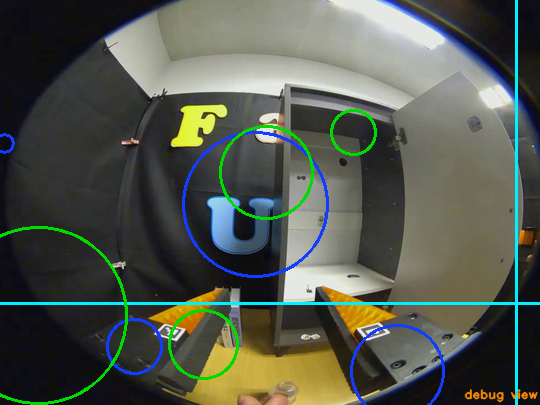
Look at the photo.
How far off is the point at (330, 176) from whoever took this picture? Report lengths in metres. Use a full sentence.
The range from the camera to the point at (330, 176) is 0.655 m.
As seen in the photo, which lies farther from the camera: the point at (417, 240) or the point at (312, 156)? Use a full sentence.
In this photo, of the point at (417, 240) and the point at (312, 156), the more distant one is the point at (312, 156).
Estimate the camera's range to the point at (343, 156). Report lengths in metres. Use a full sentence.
Seen from the camera, the point at (343, 156) lies at a depth of 0.663 m.
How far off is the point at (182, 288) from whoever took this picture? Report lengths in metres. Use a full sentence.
The camera is separated from the point at (182, 288) by 0.724 m.
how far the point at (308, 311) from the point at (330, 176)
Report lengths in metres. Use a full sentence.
The real-world distance between the point at (308, 311) and the point at (330, 176) is approximately 0.599 m.
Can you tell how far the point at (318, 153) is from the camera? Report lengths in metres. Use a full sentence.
The point at (318, 153) sits 0.657 m from the camera.
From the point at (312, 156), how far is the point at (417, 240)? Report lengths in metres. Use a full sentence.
The straight-line distance between the point at (312, 156) and the point at (417, 240) is 0.492 m.
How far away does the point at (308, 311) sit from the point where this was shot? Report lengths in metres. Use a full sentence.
The distance from the camera to the point at (308, 311) comes out to 0.557 m.
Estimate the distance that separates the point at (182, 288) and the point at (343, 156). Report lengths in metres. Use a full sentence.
From the point at (182, 288) to the point at (343, 156) it is 1.014 m.
